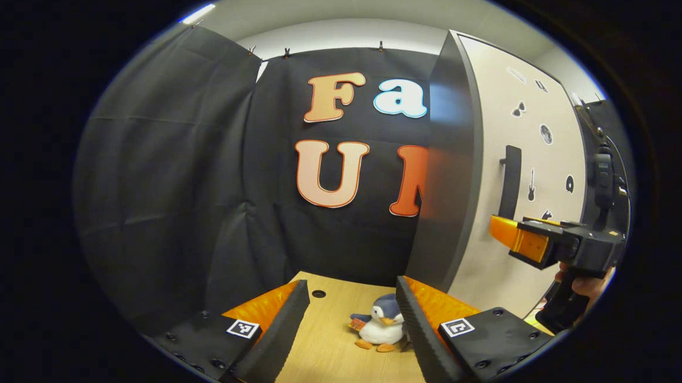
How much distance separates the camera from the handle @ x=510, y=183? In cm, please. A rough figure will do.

19 centimetres.

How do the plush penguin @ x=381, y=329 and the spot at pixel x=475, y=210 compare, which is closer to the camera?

The spot at pixel x=475, y=210.

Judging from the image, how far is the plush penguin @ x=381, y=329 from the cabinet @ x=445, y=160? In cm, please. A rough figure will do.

54 centimetres.

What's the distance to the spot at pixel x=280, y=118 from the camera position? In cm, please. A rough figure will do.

88 centimetres.

